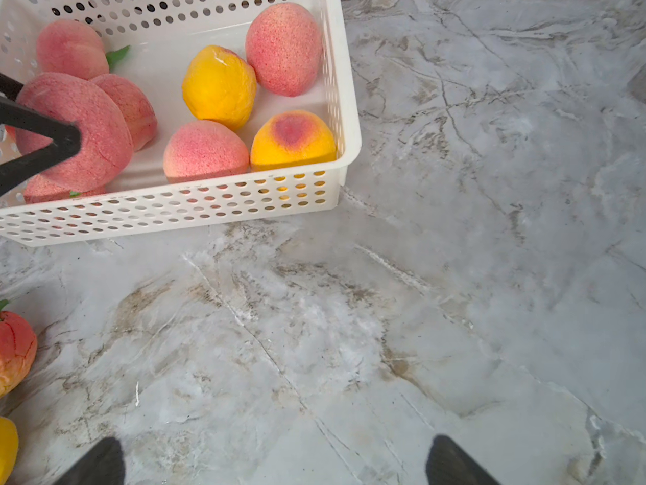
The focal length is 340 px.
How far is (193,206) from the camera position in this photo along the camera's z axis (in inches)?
10.80

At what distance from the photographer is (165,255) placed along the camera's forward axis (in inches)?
12.09

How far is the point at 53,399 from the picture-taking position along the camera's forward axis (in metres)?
0.263

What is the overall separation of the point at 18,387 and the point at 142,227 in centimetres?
17.2

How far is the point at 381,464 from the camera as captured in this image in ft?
0.823

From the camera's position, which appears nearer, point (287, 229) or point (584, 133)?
point (287, 229)

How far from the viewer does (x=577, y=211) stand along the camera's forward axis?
1.037ft

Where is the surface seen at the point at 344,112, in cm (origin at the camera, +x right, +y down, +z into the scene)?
(1.3, -8.6, 25.5)

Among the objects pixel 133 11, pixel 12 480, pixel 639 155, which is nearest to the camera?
pixel 12 480

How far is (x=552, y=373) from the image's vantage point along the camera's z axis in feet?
0.896

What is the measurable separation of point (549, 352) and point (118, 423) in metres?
0.341

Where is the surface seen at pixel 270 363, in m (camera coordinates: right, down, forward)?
(-0.044, 0.092, 0.274)

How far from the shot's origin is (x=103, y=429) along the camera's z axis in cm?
25.5

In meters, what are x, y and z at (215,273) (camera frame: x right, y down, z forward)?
(-0.099, 0.026, 0.301)

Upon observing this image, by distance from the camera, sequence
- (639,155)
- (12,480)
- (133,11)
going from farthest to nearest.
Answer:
(133,11), (639,155), (12,480)

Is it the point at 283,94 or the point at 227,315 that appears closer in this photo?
the point at 227,315

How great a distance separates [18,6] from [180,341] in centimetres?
37.2

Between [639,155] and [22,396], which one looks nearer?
[22,396]

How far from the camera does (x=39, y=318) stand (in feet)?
0.940

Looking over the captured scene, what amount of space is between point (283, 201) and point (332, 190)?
0.041 m

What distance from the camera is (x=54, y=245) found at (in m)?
0.311

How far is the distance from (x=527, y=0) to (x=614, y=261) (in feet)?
0.860
